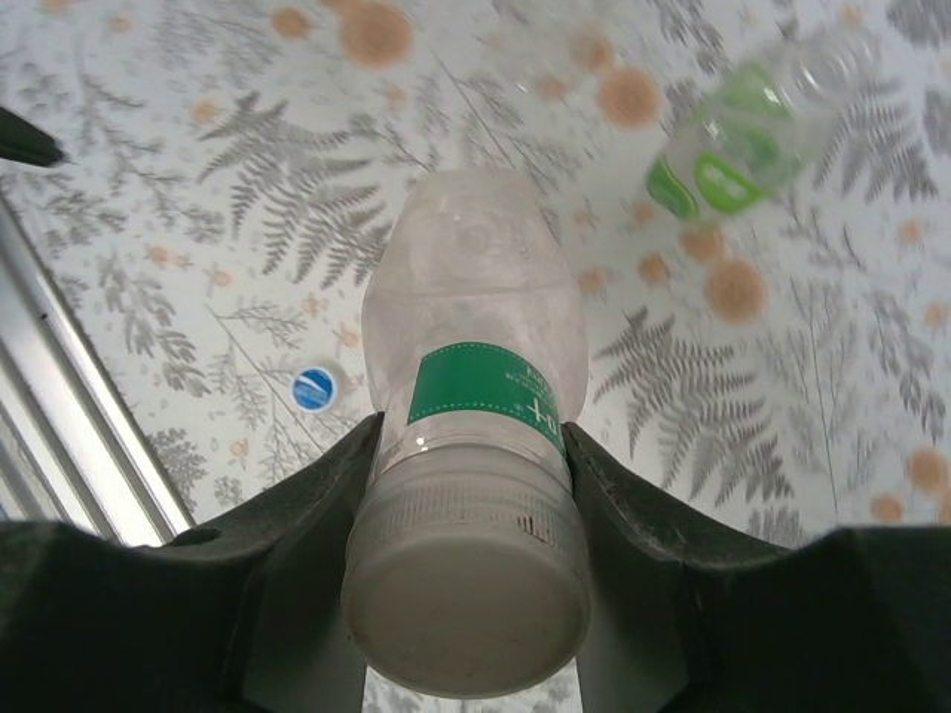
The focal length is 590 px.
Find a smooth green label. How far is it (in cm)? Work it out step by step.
Location: (664, 186)
Edges: (652, 170), (689, 218)
Span in the image = √((689 − 652)² + (218 − 170)²) = 61 px
Actual span ≈ 3.7 cm
Distance from the camera = focal length × actual span / span in the image = 590 × 3.7 / 61 = 35.8 cm
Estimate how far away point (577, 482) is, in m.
0.112
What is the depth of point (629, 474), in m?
0.104
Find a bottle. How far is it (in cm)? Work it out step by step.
Location: (767, 122)
Edges: (725, 82), (808, 163)
Span in the image = √((808 − 725)² + (163 − 82)²) = 116 px
Actual span ≈ 5.7 cm
Distance from the camera = focal length × actual span / span in the image = 590 × 5.7 / 116 = 29.0 cm
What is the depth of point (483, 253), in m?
0.159
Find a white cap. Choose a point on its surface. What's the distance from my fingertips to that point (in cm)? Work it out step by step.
Where the fingertips would meet: at (471, 429), depth ≈ 14.9 cm
White cap: at (467, 605), depth ≈ 8.8 cm
Ahead = object depth − fingertip depth = 8.8 − 14.9 = -6.1 cm
Right of the fingertips ≈ 0.0 cm
Down from the fingertips ≈ 1.9 cm
Straight-line distance = √(ahead² + right² + down²) = √((-6.1)² + 0.0² + 1.9²) = 6.4 cm
